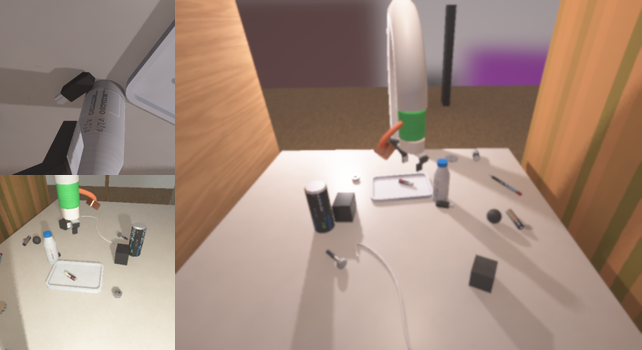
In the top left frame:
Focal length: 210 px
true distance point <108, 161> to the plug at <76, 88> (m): 0.097
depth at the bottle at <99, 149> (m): 0.170
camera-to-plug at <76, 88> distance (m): 0.240
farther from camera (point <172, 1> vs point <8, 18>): point <8, 18>
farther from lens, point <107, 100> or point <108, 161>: point <107, 100>
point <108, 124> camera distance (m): 0.190
